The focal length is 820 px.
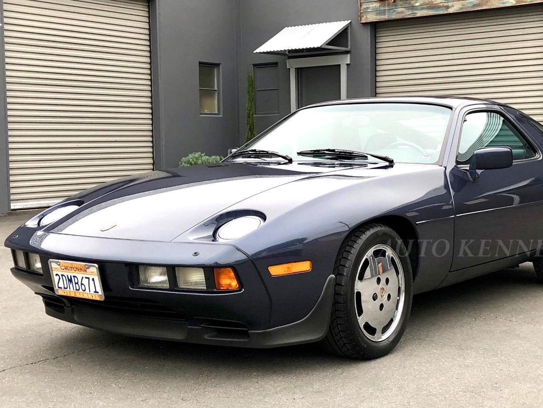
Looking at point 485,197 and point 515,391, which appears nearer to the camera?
point 515,391

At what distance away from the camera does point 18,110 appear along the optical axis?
1228 cm

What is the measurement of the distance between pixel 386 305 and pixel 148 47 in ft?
37.2

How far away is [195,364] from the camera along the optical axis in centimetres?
388

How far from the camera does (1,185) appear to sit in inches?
469

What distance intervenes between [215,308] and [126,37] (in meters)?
11.4

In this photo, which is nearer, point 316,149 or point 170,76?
point 316,149

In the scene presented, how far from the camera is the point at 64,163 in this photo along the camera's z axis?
516 inches

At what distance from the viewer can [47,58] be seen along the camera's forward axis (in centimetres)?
1274

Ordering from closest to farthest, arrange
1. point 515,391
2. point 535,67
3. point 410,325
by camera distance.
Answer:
point 515,391, point 410,325, point 535,67

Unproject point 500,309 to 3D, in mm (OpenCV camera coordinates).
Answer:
(1420, 651, 5018)

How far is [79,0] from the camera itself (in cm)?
1319

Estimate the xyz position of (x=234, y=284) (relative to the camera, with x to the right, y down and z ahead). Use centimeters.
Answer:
(-15, 33, 339)

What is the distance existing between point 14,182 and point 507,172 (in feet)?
29.7

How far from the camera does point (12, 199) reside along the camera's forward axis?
1227 cm

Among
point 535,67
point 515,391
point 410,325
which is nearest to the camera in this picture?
point 515,391

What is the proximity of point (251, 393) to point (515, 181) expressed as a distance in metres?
2.39

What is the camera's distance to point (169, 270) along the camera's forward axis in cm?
344

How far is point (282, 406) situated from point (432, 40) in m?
11.5

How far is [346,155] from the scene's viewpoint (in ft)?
15.1

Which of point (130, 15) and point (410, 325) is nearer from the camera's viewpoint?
point (410, 325)

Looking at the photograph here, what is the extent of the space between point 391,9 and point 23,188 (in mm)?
6759

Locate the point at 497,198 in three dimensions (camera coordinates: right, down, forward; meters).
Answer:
(1.32, -0.03, 4.76)
